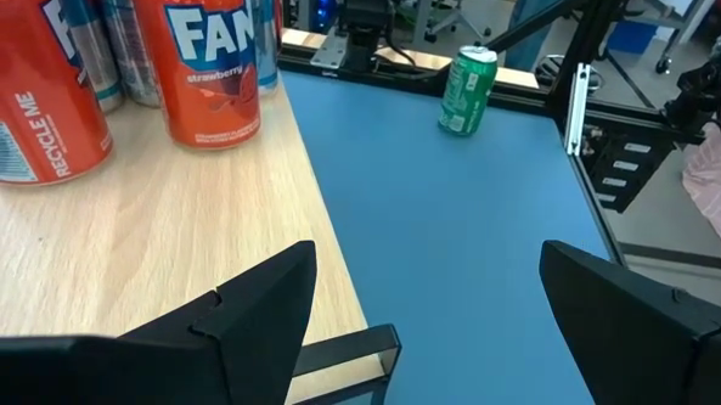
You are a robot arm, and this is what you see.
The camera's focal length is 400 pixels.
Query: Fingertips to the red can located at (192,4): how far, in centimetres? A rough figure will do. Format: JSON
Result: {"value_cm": 20}
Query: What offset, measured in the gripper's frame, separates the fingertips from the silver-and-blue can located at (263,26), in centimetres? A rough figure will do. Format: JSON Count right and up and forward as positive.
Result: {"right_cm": -11, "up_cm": 7, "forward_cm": 23}
